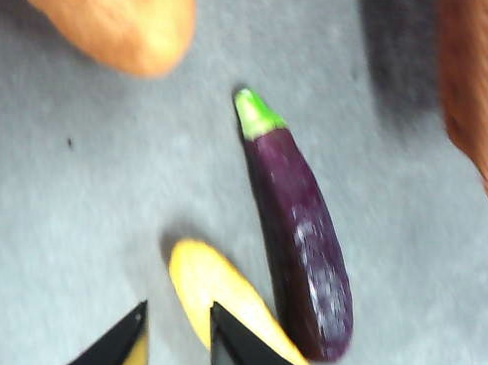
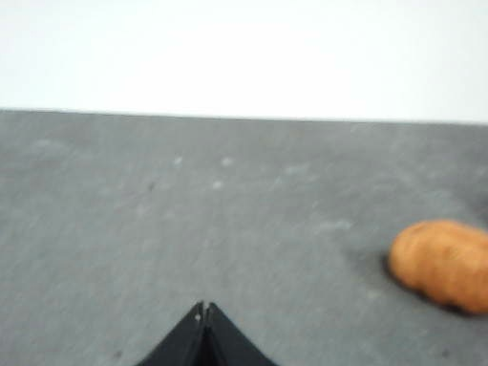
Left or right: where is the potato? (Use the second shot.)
Right.
